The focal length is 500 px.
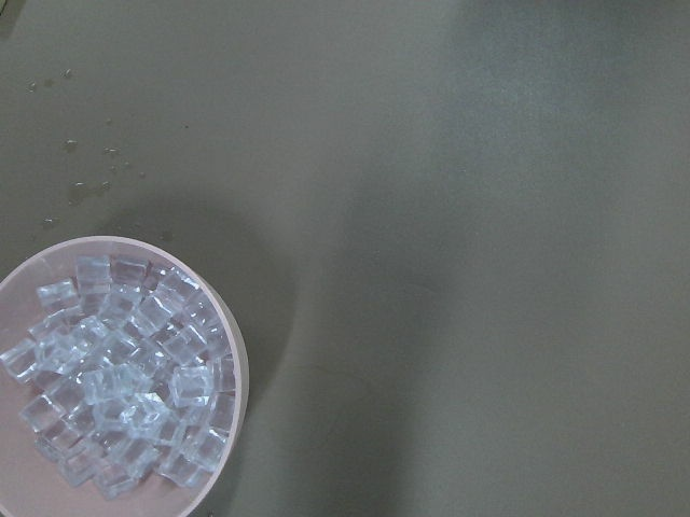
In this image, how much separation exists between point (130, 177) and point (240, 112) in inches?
4.44

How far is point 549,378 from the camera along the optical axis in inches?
14.54

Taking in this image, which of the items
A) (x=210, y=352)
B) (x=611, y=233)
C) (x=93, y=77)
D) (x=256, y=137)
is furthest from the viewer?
(x=93, y=77)

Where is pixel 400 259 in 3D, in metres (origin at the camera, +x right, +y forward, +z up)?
(0.043, 0.395, -0.002)

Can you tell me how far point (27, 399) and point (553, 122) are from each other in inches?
17.78

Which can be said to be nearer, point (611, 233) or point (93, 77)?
point (611, 233)

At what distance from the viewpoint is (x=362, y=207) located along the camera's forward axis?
1.325 feet

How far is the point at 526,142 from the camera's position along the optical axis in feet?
1.28

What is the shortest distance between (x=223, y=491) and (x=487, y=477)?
0.20 metres

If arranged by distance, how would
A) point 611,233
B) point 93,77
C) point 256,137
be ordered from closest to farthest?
point 611,233 → point 256,137 → point 93,77

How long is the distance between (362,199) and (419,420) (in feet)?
0.58

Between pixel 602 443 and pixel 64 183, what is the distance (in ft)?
1.60

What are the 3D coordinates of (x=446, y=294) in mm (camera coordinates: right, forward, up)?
(78, 387, -29)

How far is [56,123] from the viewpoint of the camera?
454 millimetres

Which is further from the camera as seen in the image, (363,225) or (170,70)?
(170,70)

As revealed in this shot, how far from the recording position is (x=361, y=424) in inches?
15.18

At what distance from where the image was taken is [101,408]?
0.35m

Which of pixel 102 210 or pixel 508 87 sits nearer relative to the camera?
pixel 508 87

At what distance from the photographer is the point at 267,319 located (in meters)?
0.41

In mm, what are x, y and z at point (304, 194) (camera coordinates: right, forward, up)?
(-35, 412, 52)

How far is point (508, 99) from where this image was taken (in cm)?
39.6

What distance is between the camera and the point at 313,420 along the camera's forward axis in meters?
0.39

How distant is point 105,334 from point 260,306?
0.378ft
